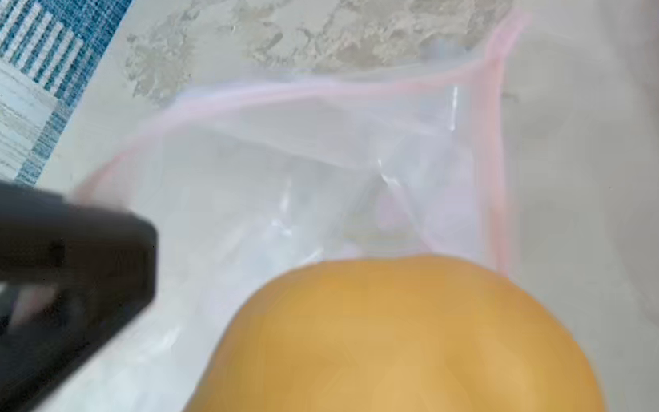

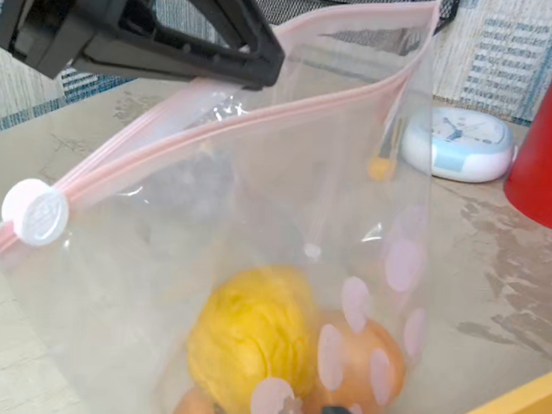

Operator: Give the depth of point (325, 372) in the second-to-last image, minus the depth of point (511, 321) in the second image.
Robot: -318 millimeters
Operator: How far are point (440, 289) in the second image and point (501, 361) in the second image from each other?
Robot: 61 millimeters
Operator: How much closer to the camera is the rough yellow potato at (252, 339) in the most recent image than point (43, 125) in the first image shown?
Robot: 399 millimeters
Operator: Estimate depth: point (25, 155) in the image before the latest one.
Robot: 593 millimeters
